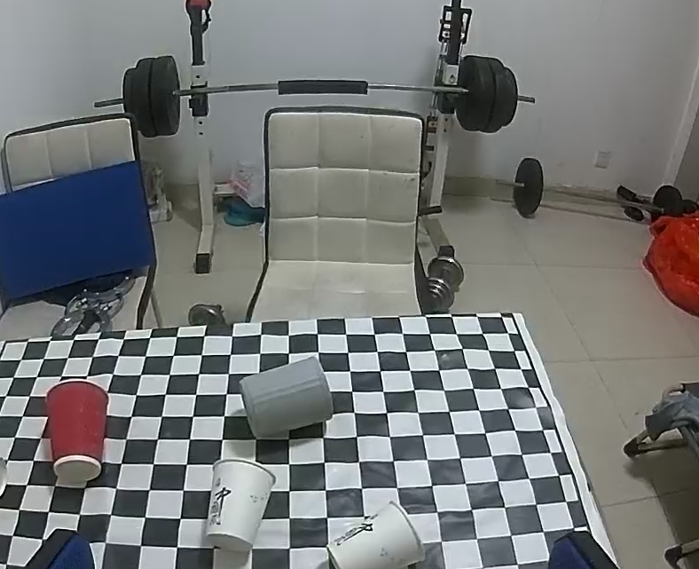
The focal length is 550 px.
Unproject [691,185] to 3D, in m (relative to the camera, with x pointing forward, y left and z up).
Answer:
(3.010, -2.197, 0.725)

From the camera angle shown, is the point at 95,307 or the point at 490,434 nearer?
the point at 490,434

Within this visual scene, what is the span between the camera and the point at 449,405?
2.695ft

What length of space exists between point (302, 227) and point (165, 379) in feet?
2.801

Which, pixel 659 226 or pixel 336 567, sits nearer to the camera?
pixel 336 567

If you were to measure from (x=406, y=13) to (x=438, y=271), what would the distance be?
4.117 feet

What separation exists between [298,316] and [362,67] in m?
1.566

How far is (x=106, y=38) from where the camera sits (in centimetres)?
222.0

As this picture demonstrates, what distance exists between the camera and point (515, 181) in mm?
3022

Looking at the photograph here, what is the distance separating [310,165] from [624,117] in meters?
2.236

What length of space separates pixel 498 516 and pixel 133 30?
2479 mm

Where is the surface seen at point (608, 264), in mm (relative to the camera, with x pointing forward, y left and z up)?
(2635, -1344, 147)

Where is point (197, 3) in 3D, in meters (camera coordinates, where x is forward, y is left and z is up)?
(1.980, 0.593, 1.181)

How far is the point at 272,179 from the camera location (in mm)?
1534

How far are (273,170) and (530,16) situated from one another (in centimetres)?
178.3

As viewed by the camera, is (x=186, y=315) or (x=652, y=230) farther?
(x=652, y=230)

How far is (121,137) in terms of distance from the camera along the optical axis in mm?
1508

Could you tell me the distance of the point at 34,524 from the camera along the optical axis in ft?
1.988

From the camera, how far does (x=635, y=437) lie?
175.2 centimetres

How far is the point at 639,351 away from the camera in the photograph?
212.9 cm

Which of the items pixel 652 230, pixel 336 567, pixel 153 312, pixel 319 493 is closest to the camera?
pixel 336 567

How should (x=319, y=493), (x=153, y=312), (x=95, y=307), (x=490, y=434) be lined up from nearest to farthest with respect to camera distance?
1. (x=319, y=493)
2. (x=490, y=434)
3. (x=95, y=307)
4. (x=153, y=312)

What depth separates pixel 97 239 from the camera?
1509 millimetres
